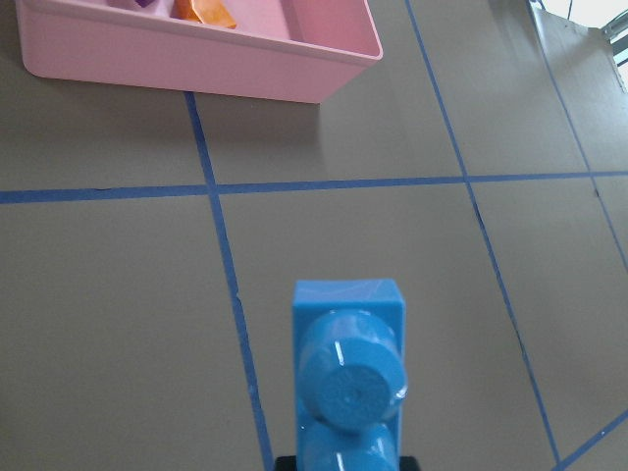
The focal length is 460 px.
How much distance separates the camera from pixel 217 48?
0.385m

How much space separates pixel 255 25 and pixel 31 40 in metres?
0.258

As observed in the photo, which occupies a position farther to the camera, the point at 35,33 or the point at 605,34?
the point at 605,34

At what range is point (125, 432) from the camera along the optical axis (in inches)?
13.09

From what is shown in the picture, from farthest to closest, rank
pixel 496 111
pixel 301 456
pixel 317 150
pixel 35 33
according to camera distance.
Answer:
pixel 496 111
pixel 317 150
pixel 35 33
pixel 301 456

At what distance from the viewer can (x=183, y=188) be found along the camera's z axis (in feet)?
1.365

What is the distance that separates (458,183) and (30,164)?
1.703ft

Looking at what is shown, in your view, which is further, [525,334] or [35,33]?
[525,334]

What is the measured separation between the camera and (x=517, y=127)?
0.793 metres

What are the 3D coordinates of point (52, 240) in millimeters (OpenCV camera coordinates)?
(-198, 2, 344)

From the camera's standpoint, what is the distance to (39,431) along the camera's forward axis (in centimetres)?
30.5

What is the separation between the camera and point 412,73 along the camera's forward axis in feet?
2.196

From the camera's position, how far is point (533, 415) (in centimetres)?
58.7

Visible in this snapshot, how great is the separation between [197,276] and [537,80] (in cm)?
80.8

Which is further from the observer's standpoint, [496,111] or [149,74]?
[496,111]

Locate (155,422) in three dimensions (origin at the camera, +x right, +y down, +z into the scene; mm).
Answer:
(-120, 140, 345)

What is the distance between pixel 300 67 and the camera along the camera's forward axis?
0.445 metres

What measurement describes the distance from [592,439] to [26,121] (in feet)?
2.553

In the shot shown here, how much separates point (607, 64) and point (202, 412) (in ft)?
4.227

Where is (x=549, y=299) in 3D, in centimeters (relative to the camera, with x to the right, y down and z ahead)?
(35.3, 9.3, 68.7)

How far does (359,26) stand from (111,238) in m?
0.333

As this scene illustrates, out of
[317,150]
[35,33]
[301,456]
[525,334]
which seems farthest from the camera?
[525,334]

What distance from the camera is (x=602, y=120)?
102.1 centimetres
